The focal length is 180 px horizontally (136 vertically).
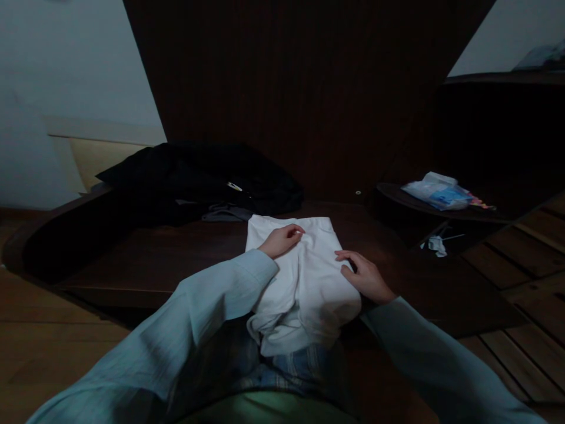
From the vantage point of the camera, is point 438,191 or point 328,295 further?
point 438,191

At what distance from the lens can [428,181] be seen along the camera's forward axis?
50.8 centimetres

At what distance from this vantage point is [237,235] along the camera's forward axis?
1.705 feet

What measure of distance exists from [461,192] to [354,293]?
17.33 inches

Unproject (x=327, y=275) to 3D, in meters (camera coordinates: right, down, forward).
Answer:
(0.089, 0.167, 0.355)

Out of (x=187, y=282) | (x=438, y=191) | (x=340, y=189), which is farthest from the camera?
(x=340, y=189)

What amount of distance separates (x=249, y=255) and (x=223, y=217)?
0.672 feet

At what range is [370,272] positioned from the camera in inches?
12.93

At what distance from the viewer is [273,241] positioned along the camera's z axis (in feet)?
1.256

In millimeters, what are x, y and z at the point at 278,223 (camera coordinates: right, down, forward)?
(-10, 39, 487)

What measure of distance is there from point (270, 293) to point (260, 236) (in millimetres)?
175

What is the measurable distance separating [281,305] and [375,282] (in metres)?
0.174

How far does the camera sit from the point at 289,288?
1.066ft

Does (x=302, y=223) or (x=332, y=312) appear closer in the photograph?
(x=332, y=312)

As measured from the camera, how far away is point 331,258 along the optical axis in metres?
0.398

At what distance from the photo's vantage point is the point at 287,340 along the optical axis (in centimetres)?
39.2

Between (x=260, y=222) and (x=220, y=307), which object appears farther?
(x=260, y=222)

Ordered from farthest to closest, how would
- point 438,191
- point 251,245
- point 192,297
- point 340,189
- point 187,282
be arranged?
point 340,189 → point 438,191 → point 251,245 → point 187,282 → point 192,297

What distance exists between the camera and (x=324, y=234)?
47.3cm

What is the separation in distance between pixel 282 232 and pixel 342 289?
0.601ft

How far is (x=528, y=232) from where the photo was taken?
1.988 feet

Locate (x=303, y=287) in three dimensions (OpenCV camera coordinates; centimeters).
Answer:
(3.8, 18.2, 32.8)

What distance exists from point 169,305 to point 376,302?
31.8cm
